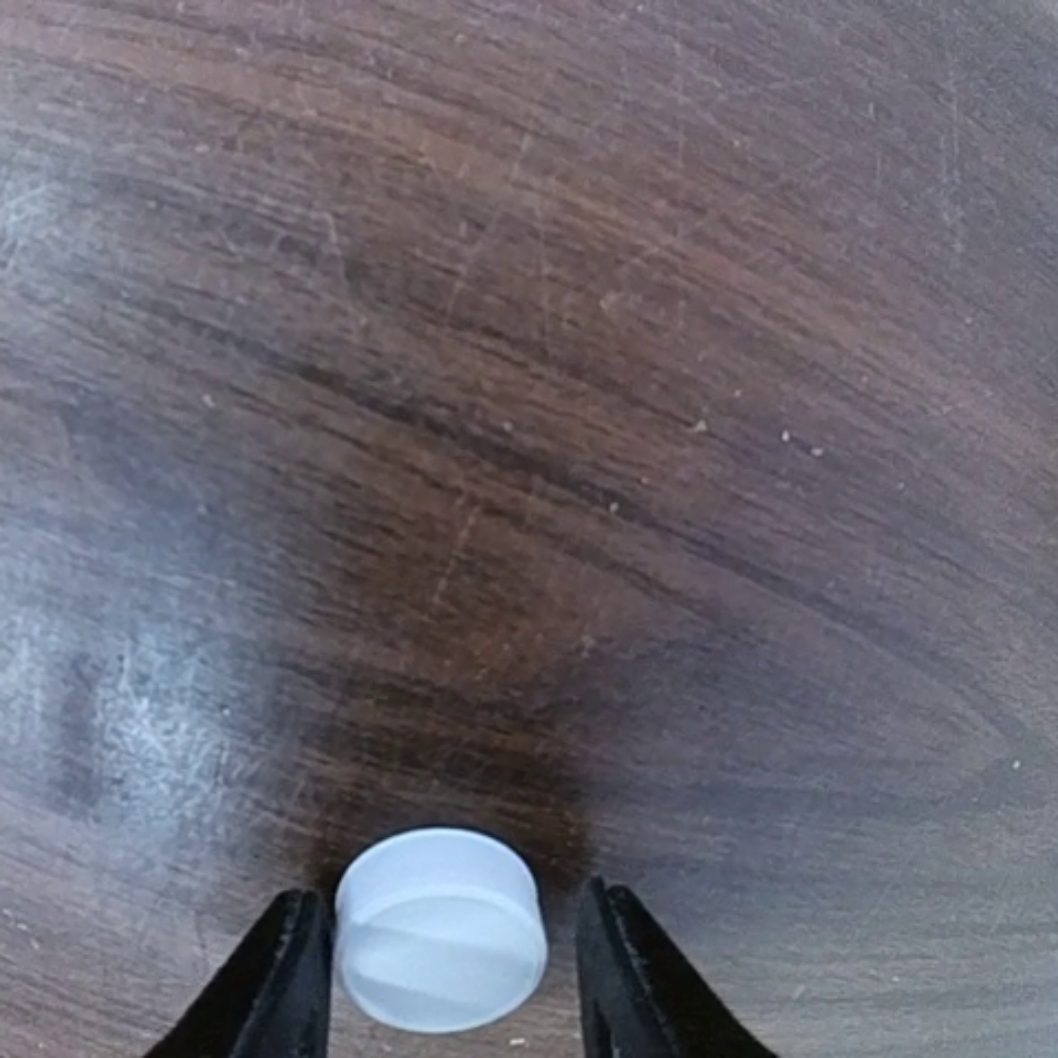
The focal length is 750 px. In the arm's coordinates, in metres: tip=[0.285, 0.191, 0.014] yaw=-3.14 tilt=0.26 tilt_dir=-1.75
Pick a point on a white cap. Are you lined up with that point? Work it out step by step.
White cap: at (439, 948)
Where the gripper would land: (455, 923)
Offset right in the image ~ -0.003 m
Offset up in the image ~ 0.003 m
Image right, in the arm's axes = (cos(yaw), sin(yaw)) = (cos(-3.14), sin(-3.14)) = (-1.000, -0.002)
Image up, in the arm's axes = (-sin(yaw), cos(yaw)) = (0.002, -1.000)
Move = offset right * image right + offset up * image up = -0.003 * (-1.000, -0.002) + 0.003 * (0.002, -1.000) = (0.003, -0.003) m
New position = tip + move = (0.285, 0.191) + (0.003, -0.003) = (0.288, 0.188) m
Length of the move = sqrt(0.003**2 + (-0.003)**2) = 0.004 m
Lined up (within 0.02 m)? 0.004 < 0.02, so yes
